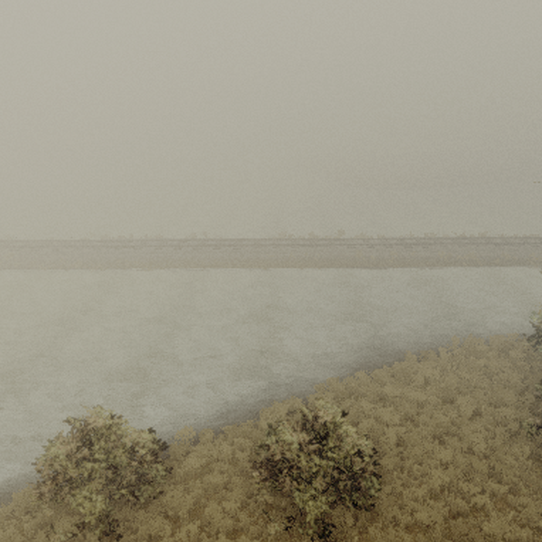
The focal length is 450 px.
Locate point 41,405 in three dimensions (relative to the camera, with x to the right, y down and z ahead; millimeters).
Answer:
(-8457, 4961, 18023)

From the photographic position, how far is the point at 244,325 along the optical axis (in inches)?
935

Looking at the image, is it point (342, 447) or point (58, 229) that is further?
point (58, 229)

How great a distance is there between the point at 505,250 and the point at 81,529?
31364 millimetres

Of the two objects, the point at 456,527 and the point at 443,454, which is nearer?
the point at 456,527

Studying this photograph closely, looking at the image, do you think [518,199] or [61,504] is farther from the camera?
[518,199]

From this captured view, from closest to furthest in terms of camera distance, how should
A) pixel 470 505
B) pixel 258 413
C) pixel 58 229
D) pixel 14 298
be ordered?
pixel 470 505
pixel 258 413
pixel 14 298
pixel 58 229

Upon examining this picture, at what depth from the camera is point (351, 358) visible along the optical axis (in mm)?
20110

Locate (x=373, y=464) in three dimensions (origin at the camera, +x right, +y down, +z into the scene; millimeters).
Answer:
(2508, 4628, 10933)

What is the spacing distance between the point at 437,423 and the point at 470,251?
21178 millimetres

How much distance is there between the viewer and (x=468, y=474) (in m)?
13.4

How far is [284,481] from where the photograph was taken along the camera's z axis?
1113 cm

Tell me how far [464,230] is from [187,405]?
110ft

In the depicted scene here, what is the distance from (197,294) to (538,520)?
20589 mm

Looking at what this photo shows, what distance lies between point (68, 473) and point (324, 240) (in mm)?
26810

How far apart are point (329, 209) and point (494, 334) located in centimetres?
3088

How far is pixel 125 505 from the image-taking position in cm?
1287

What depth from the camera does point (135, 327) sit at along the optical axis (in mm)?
24109

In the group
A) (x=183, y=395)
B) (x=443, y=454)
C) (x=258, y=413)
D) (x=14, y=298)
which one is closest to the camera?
(x=443, y=454)

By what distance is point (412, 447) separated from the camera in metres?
14.1
